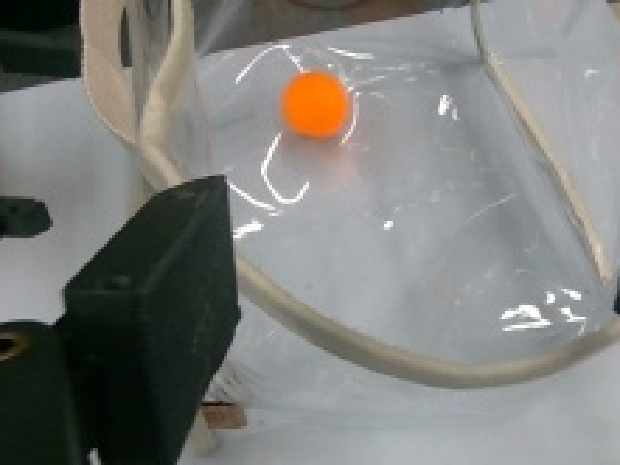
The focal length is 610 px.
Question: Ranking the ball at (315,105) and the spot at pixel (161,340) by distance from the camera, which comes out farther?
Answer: the ball at (315,105)

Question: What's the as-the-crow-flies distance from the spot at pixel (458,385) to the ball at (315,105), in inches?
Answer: 11 inches

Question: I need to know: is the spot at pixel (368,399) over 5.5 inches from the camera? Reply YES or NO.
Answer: YES

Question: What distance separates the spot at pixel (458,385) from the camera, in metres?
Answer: 0.11 metres

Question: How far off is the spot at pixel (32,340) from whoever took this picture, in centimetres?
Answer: 7 centimetres

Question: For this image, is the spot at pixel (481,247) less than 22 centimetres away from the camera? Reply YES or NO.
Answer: NO

